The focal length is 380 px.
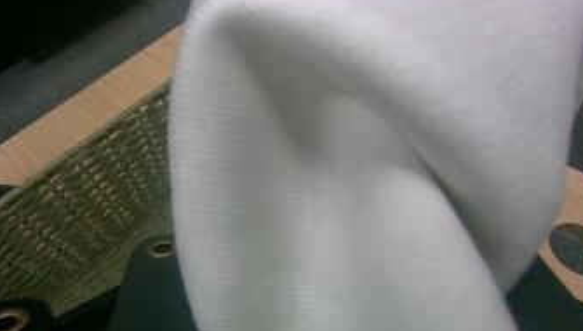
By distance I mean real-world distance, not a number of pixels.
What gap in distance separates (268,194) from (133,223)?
1.075ft

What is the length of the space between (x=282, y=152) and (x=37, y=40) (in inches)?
56.07

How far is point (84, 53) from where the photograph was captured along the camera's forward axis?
56.71 inches

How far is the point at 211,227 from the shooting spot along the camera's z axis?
61mm

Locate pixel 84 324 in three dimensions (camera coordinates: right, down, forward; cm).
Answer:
(-3.9, 3.0, 7.0)

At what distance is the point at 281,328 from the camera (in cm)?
6.9

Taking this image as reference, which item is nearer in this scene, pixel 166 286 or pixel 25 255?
pixel 166 286

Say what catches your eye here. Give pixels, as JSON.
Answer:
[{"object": "cloth", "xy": [364, 168]}]

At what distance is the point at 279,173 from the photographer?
0.06 m

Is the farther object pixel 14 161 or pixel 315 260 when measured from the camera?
pixel 14 161

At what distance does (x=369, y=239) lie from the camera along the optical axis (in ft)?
0.20

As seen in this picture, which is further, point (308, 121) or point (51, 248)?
point (51, 248)

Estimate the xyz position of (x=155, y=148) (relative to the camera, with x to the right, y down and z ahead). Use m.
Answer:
(-0.120, -0.015, 0.329)

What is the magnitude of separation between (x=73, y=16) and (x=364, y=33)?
1474mm

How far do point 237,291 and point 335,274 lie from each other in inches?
0.67

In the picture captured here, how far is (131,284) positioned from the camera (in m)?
0.07

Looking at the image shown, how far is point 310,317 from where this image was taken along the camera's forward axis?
0.07 m

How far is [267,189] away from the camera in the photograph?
64 mm
